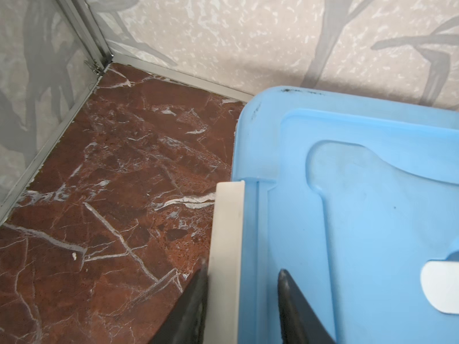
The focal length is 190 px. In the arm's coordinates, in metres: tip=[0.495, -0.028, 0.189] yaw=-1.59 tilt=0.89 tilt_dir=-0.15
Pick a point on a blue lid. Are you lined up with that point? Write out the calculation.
Blue lid: pixel (382, 186)
Where the gripper would land, going straight down: (241, 282)
Offset right in the picture ≈ 0.111 m
Offset up in the picture ≈ 0.056 m
Picture right, in the arm's axes = (cos(yaw), sin(yaw)) = (cos(-1.59), sin(-1.59)) = (-0.019, -1.000)
Picture up, in the arm's axes = (-sin(yaw), cos(yaw)) = (1.000, -0.019)
Move = offset right * picture right + offset up * picture up = 0.111 * (-0.019, -1.000) + 0.056 * (1.000, -0.019) = (0.054, -0.112) m
Goal = tip + move = (0.495, -0.028) + (0.054, -0.112) = (0.549, -0.140) m
Distance to move = sqrt(0.054^2 + (-0.112)^2) = 0.124 m
Lined up (within 0.02 m)? 0.124 >= 0.02, so no
